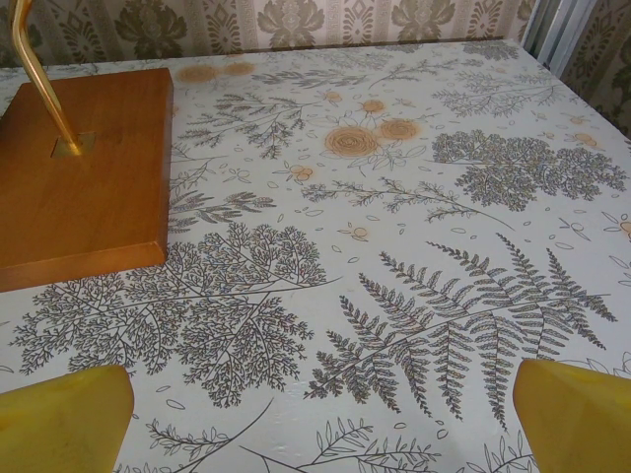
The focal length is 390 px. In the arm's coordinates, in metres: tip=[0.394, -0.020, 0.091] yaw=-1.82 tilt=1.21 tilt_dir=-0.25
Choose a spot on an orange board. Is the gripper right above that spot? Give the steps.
Orange board: at (84, 216)
Spot straight below the gripper: (324, 465)
Offset right in the picture ≈ -0.132 m
Offset up in the picture ≈ 0.120 m
Picture right, in the arm's axes = (cos(yaw), sin(yaw)) = (cos(-1.82), sin(-1.82)) = (-0.247, -0.969)
Picture up, in the arm's axes = (-sin(yaw), cos(yaw)) = (0.969, -0.247)
Move = offset right × picture right + offset up × picture up = -0.132 × (-0.247, -0.969) + 0.120 × (0.969, -0.247) = (0.149, 0.098) m
Target = tip + move = (0.394, -0.020) + (0.149, 0.098) = (0.543, 0.078) m
Length of the move = √(0.149² + 0.098²) = 0.178 m
Lined up (within 0.02 m)? 0.178 ≥ 0.02, so no
